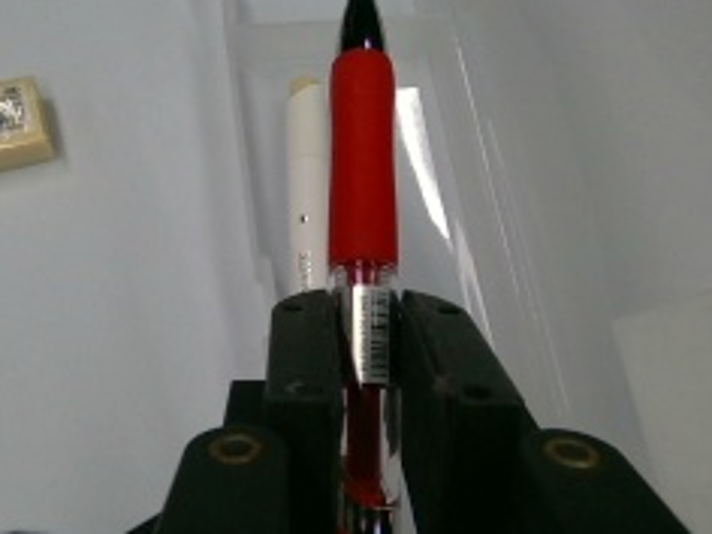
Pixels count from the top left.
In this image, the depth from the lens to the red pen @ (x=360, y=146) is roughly 0.092 meters.
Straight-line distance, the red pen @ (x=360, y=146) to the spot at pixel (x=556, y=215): 0.141 meters.
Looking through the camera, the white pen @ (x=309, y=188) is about 0.191 meters away.
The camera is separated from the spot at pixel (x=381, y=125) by 0.093 meters.
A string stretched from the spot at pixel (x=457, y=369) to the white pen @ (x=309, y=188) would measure 0.123 meters.
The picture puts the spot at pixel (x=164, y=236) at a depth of 0.192 meters.
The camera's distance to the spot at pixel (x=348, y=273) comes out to 0.089 meters.
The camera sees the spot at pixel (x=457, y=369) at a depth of 0.075 meters.
